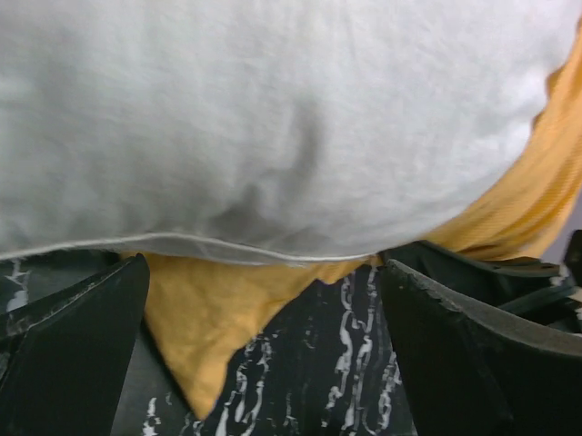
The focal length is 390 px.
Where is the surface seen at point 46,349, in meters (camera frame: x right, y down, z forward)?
(-0.052, 0.028, 0.080)

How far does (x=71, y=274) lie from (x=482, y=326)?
209 millimetres

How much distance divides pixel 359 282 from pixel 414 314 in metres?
0.33

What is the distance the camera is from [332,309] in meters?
0.40

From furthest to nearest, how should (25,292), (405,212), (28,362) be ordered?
(25,292), (405,212), (28,362)

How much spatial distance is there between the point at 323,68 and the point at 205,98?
35mm

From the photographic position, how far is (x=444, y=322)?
0.10 meters

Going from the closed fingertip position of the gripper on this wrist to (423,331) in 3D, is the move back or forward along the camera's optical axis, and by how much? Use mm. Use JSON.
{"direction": "back", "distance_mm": 38}

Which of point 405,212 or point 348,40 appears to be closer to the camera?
point 348,40

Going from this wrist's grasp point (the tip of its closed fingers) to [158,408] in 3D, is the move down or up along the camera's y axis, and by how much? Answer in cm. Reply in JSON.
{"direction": "down", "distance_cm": 10.7}

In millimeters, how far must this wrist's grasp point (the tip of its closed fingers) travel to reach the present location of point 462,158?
94

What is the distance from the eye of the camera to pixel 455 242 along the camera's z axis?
26.6 cm

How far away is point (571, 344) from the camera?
0.08 metres

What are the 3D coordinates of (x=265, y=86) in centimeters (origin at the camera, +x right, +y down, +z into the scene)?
(-0.7, -3.7, 10.9)

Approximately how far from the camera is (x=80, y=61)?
0.09m

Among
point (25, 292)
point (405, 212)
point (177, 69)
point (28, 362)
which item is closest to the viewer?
point (28, 362)

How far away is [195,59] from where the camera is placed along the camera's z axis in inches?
3.87

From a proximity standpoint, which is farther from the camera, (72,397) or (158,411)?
(158,411)

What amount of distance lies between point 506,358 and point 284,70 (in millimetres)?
86

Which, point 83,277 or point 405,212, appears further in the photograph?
point 83,277

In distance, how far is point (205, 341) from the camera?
25.3cm

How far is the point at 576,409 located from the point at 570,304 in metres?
0.23

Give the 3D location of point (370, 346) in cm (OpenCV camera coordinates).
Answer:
(9.0, 14.7, 45.2)

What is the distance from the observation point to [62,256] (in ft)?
0.69

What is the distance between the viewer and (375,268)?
464mm

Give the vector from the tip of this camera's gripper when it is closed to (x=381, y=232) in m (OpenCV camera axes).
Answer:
(0.050, -0.013, 0.023)

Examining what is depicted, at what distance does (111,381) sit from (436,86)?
0.467 ft
